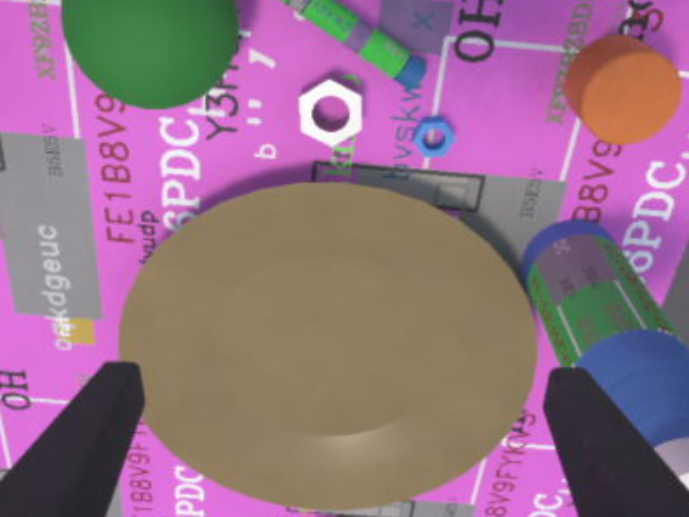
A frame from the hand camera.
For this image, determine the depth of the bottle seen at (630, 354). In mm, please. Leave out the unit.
245

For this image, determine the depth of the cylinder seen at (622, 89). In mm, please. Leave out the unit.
266

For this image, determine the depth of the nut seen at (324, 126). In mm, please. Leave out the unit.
296

